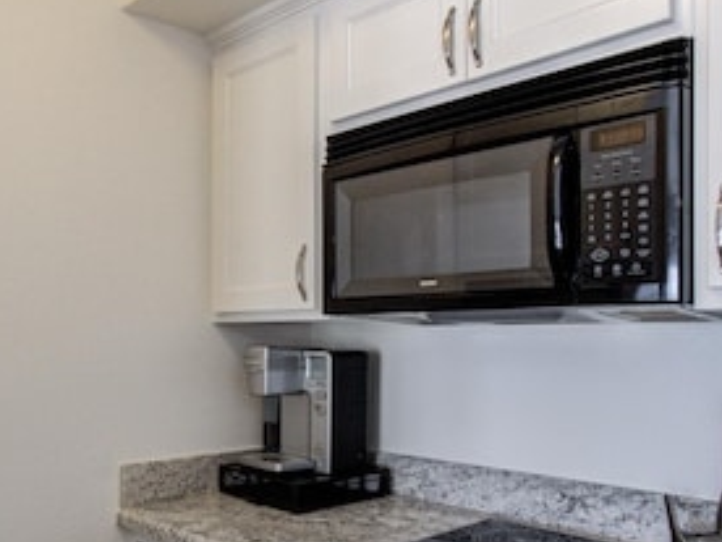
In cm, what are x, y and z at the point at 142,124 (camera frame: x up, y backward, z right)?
(39, -196, -60)

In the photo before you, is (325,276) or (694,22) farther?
(325,276)

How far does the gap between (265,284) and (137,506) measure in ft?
2.22

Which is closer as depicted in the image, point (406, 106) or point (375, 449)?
point (406, 106)

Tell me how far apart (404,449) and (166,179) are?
100cm

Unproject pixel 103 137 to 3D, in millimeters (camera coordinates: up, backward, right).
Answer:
(339, -1869, -673)

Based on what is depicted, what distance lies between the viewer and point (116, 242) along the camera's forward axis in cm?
187

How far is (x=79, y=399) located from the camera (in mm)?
1759

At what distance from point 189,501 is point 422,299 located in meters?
0.90

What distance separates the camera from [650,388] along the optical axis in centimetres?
157

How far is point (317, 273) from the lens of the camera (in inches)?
70.7

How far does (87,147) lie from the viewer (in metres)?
1.83

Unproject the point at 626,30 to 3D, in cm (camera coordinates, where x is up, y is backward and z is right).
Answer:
(39, -129, 44)

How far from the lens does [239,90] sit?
2.05 meters

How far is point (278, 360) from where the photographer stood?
6.47 ft

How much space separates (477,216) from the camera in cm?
145

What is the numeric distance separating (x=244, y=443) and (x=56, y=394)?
0.60 meters

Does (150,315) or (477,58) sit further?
(150,315)

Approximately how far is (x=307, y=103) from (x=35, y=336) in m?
0.88

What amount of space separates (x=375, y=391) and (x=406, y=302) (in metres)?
0.59

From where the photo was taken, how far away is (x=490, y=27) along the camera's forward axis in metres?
1.48

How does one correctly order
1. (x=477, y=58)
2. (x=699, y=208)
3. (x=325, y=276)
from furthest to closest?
(x=325, y=276) > (x=477, y=58) > (x=699, y=208)

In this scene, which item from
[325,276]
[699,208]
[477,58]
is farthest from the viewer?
[325,276]
